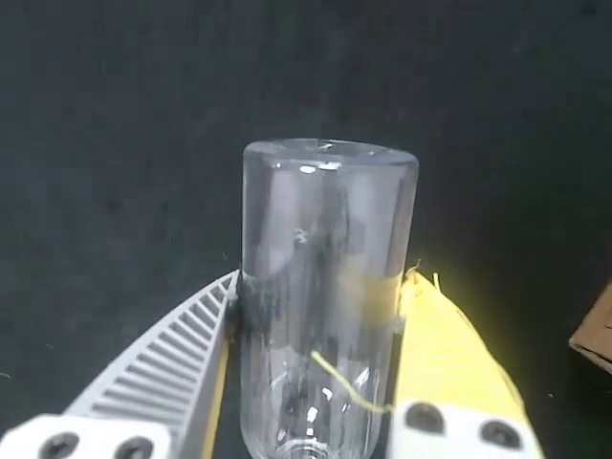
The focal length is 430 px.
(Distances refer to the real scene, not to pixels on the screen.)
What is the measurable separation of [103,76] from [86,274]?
4.44 inches

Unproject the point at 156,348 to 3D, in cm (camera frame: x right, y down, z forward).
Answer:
(-3.1, 2.8, 9.8)

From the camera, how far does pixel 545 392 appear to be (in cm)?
22.6

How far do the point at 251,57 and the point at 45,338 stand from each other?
0.193 m

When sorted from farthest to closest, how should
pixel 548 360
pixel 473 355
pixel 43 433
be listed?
1. pixel 548 360
2. pixel 473 355
3. pixel 43 433

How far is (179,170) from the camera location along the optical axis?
0.790ft

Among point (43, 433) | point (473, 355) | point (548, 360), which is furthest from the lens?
point (548, 360)

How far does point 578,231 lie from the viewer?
0.230 meters

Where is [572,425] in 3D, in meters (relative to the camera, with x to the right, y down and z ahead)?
(0.143, 0.104, 0.224)

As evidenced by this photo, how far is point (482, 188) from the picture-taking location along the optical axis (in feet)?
0.767

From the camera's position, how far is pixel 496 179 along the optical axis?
234 millimetres

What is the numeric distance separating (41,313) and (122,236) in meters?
0.062

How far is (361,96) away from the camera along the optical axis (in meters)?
0.240

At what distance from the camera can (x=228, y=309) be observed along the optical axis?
117 millimetres

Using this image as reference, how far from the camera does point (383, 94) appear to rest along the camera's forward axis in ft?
0.786

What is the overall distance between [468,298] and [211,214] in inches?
5.69

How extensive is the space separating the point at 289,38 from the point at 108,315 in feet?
0.600

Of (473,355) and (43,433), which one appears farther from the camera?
(473,355)

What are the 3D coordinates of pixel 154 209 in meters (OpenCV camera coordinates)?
(-0.078, -0.008, 0.240)

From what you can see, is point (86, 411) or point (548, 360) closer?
point (86, 411)

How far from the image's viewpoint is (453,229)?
23.3cm

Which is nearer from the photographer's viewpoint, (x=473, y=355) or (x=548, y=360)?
(x=473, y=355)

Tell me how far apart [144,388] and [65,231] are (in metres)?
0.185
